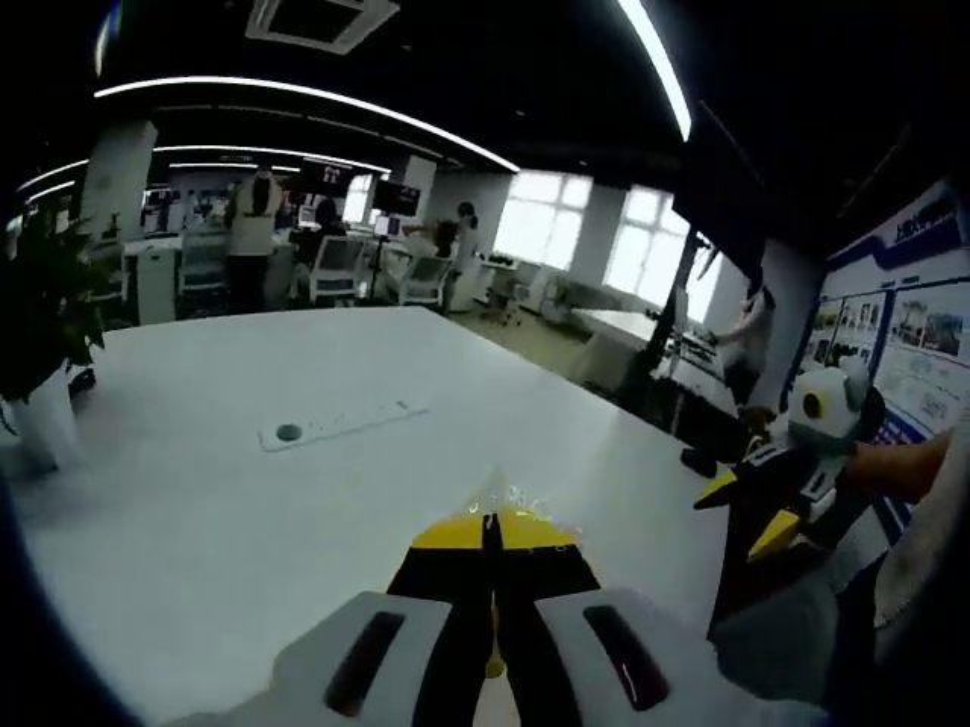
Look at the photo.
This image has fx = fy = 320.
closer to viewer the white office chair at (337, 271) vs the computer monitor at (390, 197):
The white office chair.
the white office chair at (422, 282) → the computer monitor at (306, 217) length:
56.6 in.
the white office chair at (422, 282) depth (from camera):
114.7 in.
